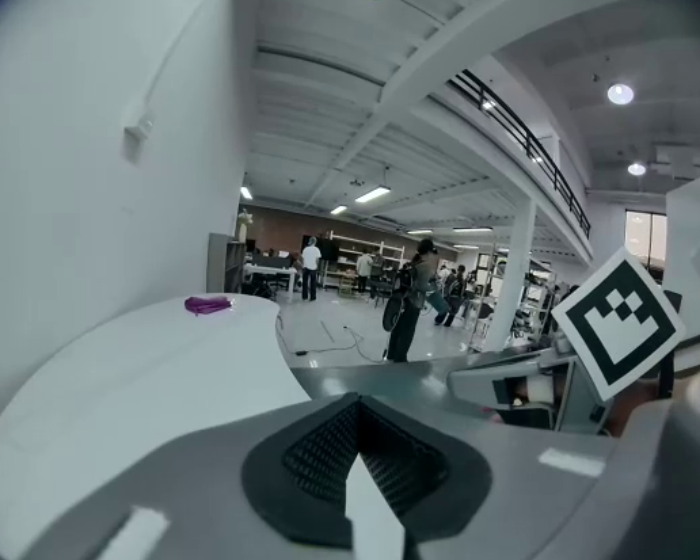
Q1. Find the depth of point (293, 271).
A1. 4.65 m

Q2. Which one is more distant from the lens: point (368, 194) or point (465, 171)?
A2. Point (368, 194)

Q3. What's the distance from my viewpoint to point (377, 214)?
A3. 5.12 m

Q4. Tell me whether point (342, 469) is closer to the camera than point (251, 317). Yes or no?
A4. Yes

Q5. What depth does the camera see point (293, 228) at?
A5. 5.28 m

